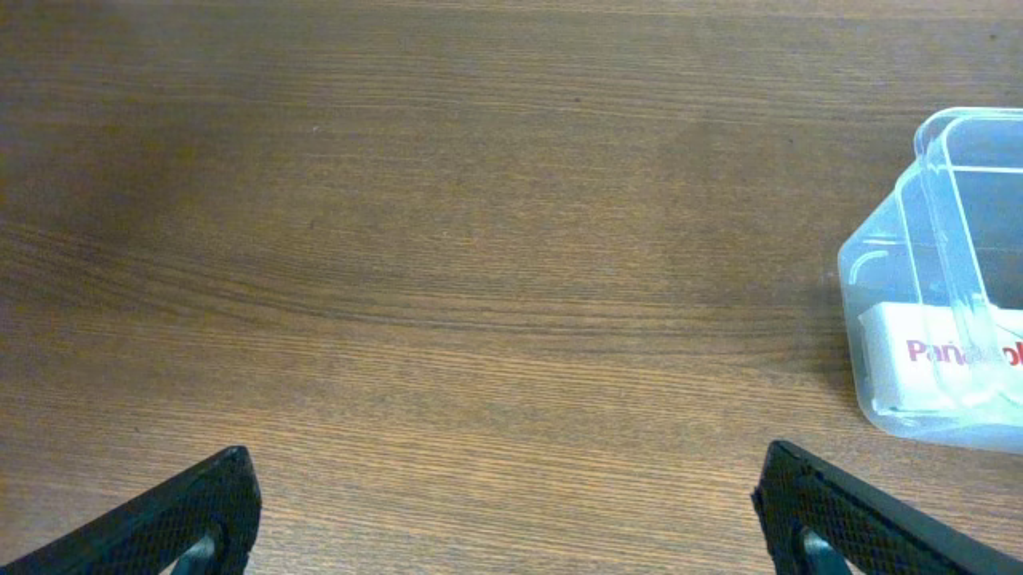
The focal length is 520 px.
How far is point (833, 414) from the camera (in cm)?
27.2
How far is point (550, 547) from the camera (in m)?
0.256
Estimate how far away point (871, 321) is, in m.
0.267
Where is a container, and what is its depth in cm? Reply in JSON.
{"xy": [953, 261], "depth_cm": 20.3}
